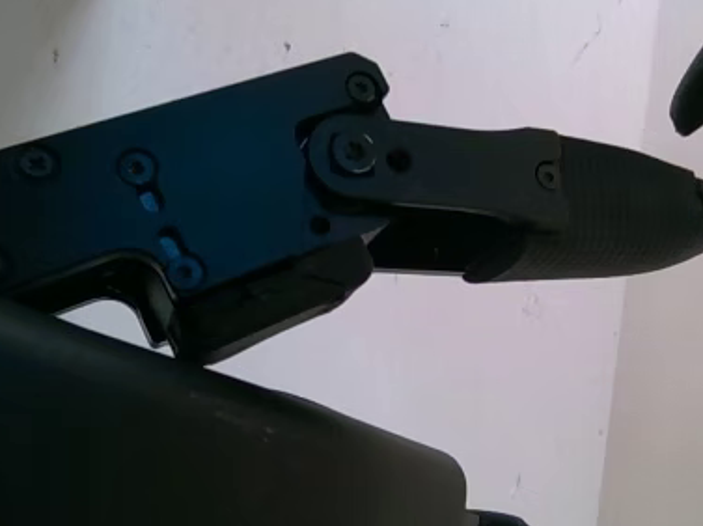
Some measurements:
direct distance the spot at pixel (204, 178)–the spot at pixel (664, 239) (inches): 2.4
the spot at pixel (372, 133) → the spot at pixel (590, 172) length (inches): 1.2
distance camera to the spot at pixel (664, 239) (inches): 3.9
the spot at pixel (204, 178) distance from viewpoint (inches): 3.2
